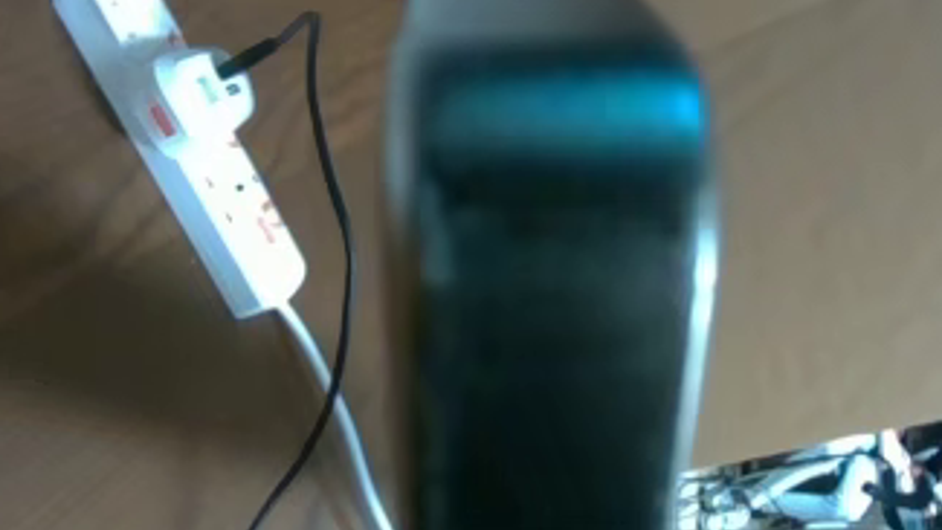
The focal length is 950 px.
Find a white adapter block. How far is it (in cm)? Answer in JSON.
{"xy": [181, 117], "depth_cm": 49.7}
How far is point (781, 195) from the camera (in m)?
0.86
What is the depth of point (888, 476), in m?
2.96
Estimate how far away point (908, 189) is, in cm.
82.3
